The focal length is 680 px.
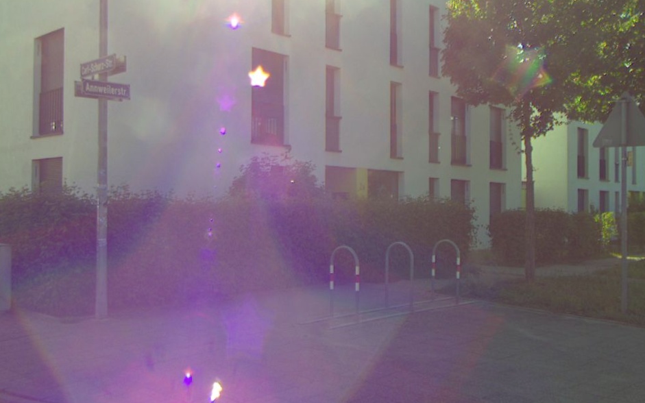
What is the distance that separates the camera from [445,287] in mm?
11688

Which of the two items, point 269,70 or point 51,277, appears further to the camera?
point 269,70

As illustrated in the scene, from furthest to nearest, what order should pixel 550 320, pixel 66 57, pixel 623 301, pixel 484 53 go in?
1. pixel 66 57
2. pixel 484 53
3. pixel 623 301
4. pixel 550 320

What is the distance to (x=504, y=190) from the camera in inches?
1118

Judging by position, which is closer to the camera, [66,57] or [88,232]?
[88,232]

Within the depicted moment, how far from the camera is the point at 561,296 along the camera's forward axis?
10.6 metres

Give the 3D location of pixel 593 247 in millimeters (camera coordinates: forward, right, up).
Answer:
(22153, 7993, -1320)

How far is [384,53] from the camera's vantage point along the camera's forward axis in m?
21.5

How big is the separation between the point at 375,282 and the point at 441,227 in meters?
3.49

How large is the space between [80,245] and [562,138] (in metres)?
28.8

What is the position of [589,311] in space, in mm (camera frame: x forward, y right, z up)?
(10091, 3588, -1447)

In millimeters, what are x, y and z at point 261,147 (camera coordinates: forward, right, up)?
(17183, -1574, 1315)

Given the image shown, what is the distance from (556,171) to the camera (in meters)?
33.9

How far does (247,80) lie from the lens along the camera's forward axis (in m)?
16.7

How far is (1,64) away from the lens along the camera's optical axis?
54.1ft

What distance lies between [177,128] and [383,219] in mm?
4958

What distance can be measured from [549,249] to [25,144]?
560 inches

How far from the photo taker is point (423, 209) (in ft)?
48.4

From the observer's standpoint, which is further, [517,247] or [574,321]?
[517,247]

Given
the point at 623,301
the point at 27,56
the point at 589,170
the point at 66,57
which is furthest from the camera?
the point at 589,170

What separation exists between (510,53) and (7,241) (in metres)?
9.13

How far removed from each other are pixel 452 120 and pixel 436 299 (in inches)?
589

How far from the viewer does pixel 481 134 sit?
26715 mm
